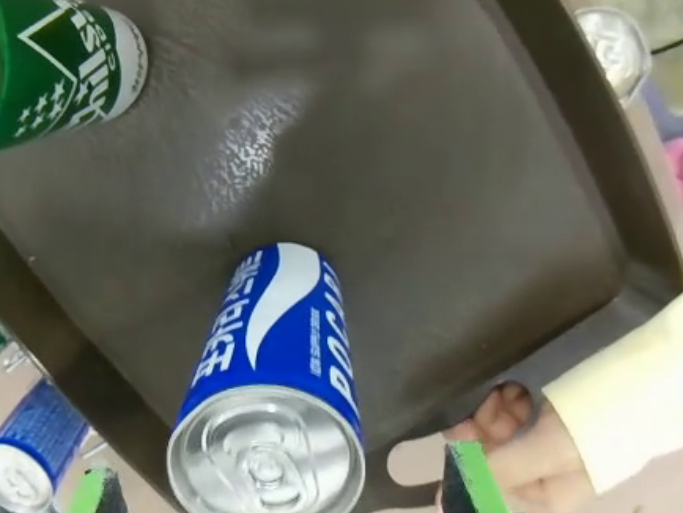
> Looking at this photo, what's the depth of the spot at pixel (298, 136)? Report lengths in centimetres. Just the number.
25.2
> which one is more distant the spot at pixel (675, 335) or the spot at pixel (540, 384)
spot at pixel (540, 384)
> the camera and the spot at pixel (532, 458) more than 10cm apart? Return a boolean.
true
> how far away is the spot at pixel (87, 8) from the camera in this shot
Report lengths in centimetres. Just the number.
16.5
> Using depth, how far is the spot at pixel (87, 8) from the spot at pixel (298, 136)? Report lengths in centimetres. Just the number.
11.2
> Could you check which is nearer to the camera, the spot at pixel (249, 509) or the spot at pixel (183, 320)?
spot at pixel (249, 509)
